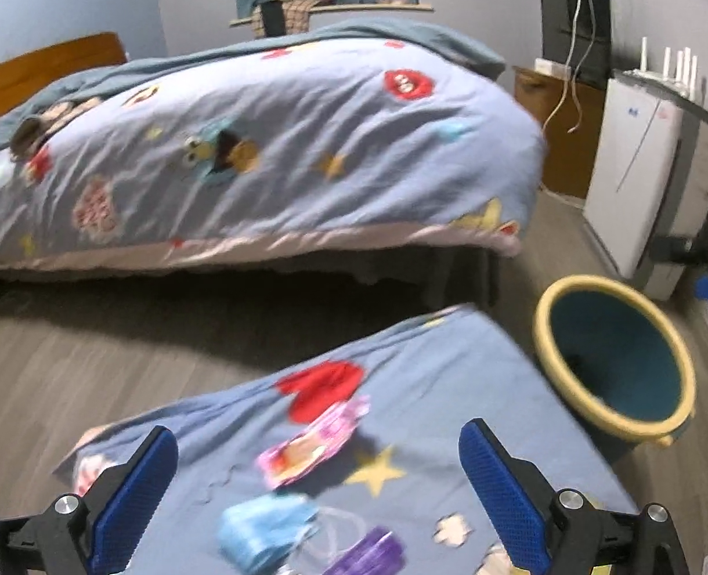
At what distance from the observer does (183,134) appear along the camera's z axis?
54.0 centimetres

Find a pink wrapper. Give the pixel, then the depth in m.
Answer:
[311,451], 0.285 m

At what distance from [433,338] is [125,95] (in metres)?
0.864

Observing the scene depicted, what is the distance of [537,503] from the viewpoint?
64mm

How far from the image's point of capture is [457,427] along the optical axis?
1.051 feet

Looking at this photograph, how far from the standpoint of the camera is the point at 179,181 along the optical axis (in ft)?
1.854

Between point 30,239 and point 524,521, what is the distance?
1126 millimetres

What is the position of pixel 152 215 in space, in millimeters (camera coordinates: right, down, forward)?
(-378, -147, 595)

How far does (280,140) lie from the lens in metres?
0.517

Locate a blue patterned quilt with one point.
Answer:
(262,148)

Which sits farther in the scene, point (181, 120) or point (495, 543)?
point (181, 120)

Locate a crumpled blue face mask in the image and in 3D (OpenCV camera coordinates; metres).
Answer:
[265,531], at (-0.065, 0.187, 0.222)

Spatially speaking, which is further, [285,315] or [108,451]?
[285,315]

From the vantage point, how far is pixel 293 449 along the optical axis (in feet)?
0.947

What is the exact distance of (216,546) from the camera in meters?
0.229

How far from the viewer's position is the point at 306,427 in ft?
1.059

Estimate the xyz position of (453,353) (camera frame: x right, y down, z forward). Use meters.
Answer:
(0.113, 0.072, 0.387)

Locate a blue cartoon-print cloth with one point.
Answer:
(436, 386)

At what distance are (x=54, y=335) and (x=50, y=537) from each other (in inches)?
41.96

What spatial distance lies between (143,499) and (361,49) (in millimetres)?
669

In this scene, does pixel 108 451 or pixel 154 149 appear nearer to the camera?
pixel 108 451

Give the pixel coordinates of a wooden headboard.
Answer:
(1,85)
